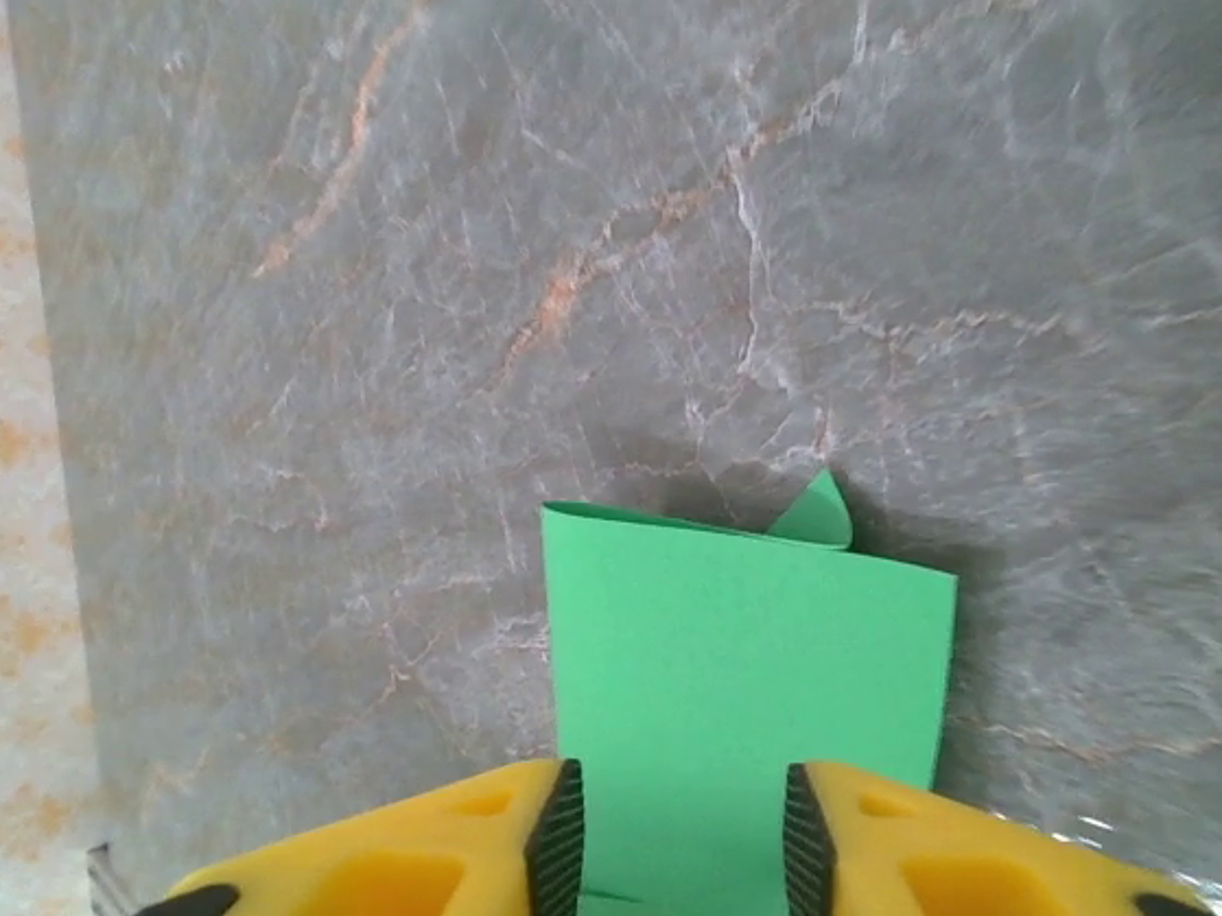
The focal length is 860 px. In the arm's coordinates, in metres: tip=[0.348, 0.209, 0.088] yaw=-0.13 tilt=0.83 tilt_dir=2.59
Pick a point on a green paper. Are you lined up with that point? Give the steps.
Green paper: at (724, 656)
Where the gripper would land, going straight down: (995, 635)
Offset right in the picture ≈ -0.047 m
Offset up in the picture ≈ -0.011 m
Picture right, in the arm's axes = (cos(yaw), sin(yaw)) = (cos(-0.13), sin(-0.13)) = (0.992, -0.130)
Picture up, in the arm's axes = (-sin(yaw), cos(yaw)) = (0.130, 0.992)
Move = offset right × picture right + offset up × picture up = -0.047 × (0.992, -0.130) + (-0.011) × (0.130, 0.992) = (-0.048, -0.005) m
Goal = tip + move = (0.348, 0.209) + (-0.048, -0.005) = (0.300, 0.204) m
Distance to move = √((-0.048)² + (-0.005)²) = 0.048 m
Lined up (within 0.02 m)? 0.048 ≥ 0.02, so no
